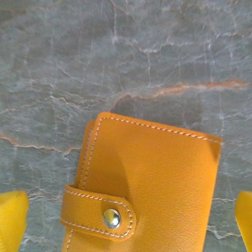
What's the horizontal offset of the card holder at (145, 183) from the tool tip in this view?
0.7 cm to the right

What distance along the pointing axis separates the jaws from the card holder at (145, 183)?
1.3 cm

